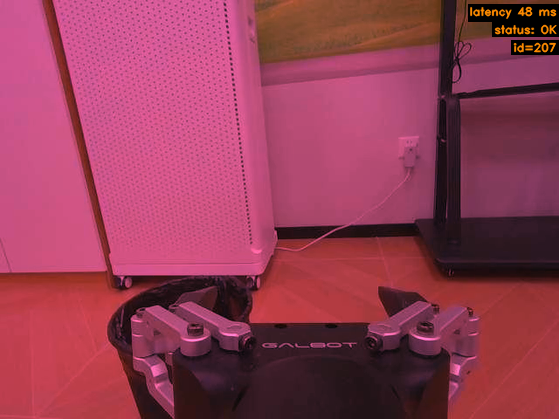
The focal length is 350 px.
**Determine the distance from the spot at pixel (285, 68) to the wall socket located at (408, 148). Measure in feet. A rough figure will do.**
About 2ft

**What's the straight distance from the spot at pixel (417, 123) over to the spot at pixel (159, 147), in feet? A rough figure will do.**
About 3ft

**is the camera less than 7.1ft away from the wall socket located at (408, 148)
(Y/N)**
Y

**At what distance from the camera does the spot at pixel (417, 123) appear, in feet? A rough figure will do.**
About 5ft

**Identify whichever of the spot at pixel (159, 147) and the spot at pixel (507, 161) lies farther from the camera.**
The spot at pixel (507, 161)

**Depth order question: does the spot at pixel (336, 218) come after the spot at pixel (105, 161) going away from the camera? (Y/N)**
Y

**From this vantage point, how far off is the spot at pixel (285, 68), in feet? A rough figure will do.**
About 5ft

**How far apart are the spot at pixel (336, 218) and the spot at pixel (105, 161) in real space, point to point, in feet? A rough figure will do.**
About 3ft

